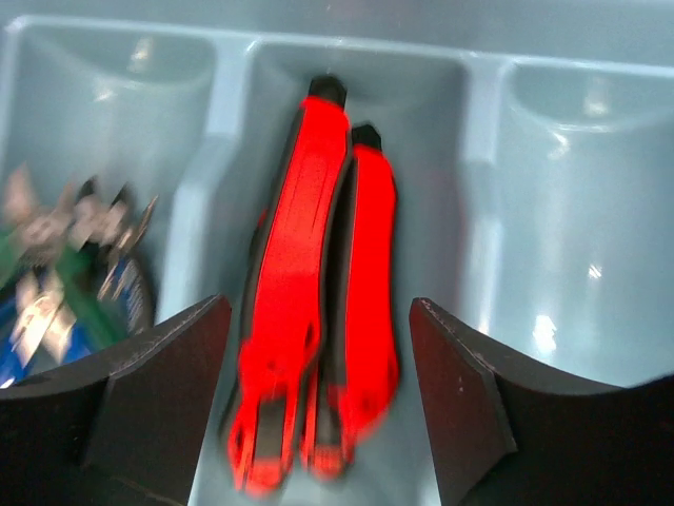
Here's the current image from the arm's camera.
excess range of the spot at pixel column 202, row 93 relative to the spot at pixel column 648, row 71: 58 mm
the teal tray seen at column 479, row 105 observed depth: 184 mm
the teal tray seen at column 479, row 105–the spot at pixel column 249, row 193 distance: 114 mm
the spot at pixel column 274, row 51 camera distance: 196 mm
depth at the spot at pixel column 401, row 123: 221 mm
